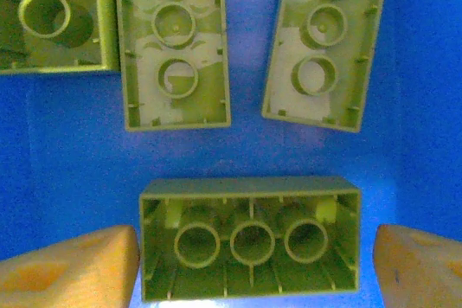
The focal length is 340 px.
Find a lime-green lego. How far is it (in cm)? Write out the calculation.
Position in the image: (234, 237)
Endpoints: (142, 240), (358, 234)
Span in pixels = √((358 - 142)² + (240 - 234)²) = 216 px
True span ≈ 6.3 cm
Distance from the camera = focal length × true span / span in pixels = 340 × 6.3 / 216 = 9.9 cm
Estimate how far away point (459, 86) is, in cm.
9.8
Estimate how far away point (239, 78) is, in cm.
11.7
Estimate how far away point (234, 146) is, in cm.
11.9
